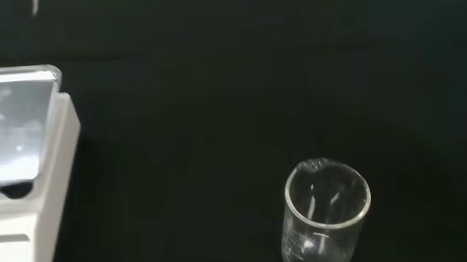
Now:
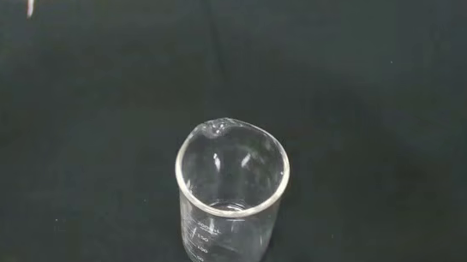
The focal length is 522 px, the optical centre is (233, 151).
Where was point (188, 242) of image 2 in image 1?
[287, 252]
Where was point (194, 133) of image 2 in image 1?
[297, 168]
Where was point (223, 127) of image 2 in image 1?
[320, 164]
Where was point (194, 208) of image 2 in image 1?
[296, 222]
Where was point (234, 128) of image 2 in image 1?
[328, 165]
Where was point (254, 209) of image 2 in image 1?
[342, 224]
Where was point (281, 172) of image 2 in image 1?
[364, 200]
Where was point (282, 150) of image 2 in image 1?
[365, 183]
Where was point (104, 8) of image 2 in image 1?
[223, 71]
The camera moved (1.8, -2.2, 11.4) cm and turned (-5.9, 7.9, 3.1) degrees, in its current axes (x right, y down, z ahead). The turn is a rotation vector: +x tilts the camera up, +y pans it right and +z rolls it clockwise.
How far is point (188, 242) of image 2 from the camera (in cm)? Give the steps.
In image 1: (287, 252)
Lens distortion: small
With the camera's turn undone = (287, 252) rotated by (5.9, -7.9, -3.1) degrees = (218, 196)
Shift in y = 196 - 242 = -46 px
Pixels from centre = 196 - 151 = 45 px
Depth = (focal length × move down - pixels from centre × move ahead) / shift = (522 × (-2.2) - 45 × 11.4) / (-46) = (-1148.4 - 513) / (-46) = -1661.4 / (-46) = 36.1 cm
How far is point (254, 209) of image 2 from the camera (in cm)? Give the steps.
In image 1: (342, 224)
Lens distortion: small
With the camera's turn undone = (342, 224) rotated by (5.9, -7.9, -3.1) degrees = (270, 165)
Shift in y = 165 - 209 = -44 px
Pixels from centre = 165 - 151 = 14 px
Depth = (focal length × move down - pixels from centre × move ahead) / shift = (522 × (-2.2) - 14 × 11.4) / (-44) = (-1148.4 - 159.6) / (-44) = -1308 / (-44) = 29.7 cm
